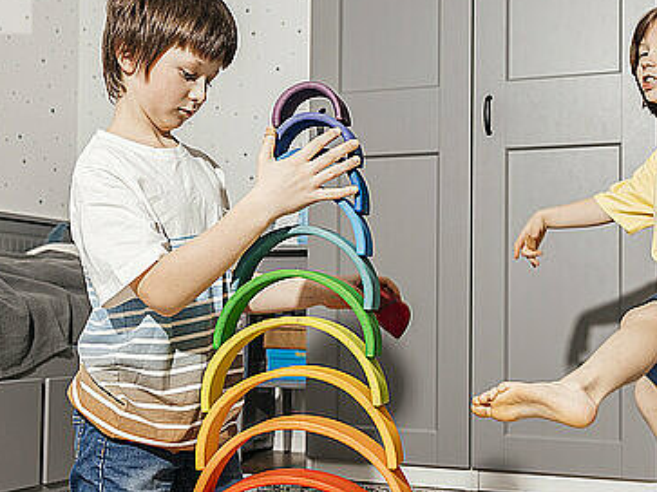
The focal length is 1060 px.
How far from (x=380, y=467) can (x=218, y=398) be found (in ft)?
0.73

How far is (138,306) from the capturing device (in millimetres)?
1329

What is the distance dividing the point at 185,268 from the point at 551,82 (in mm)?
1601

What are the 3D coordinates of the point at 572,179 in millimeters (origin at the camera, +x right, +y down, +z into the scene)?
(580, -157, 2532)

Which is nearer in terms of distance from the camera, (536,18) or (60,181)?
(536,18)

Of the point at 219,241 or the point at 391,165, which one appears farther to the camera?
the point at 391,165

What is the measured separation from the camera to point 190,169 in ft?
4.69

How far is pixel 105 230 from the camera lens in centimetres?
126

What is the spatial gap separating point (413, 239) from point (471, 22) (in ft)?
1.83

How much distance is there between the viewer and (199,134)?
12.3ft

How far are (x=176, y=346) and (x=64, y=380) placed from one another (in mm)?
1115

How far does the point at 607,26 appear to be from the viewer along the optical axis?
2539mm

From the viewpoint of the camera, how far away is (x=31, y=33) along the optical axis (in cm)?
373

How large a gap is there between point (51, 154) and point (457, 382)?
193 cm

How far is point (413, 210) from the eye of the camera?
267 centimetres

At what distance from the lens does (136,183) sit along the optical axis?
4.33 feet

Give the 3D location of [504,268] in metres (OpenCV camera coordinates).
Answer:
(0.43, 0.06, 2.58)

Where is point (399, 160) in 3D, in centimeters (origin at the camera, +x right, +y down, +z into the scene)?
(18, -22, 269)

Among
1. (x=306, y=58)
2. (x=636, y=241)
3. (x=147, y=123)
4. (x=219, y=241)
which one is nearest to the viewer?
(x=219, y=241)

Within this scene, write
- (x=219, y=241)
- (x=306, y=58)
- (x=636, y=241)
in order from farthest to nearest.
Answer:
1. (x=306, y=58)
2. (x=636, y=241)
3. (x=219, y=241)

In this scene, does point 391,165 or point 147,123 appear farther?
point 391,165

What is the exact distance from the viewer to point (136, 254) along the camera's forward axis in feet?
4.05

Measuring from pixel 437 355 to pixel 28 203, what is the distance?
1748 mm
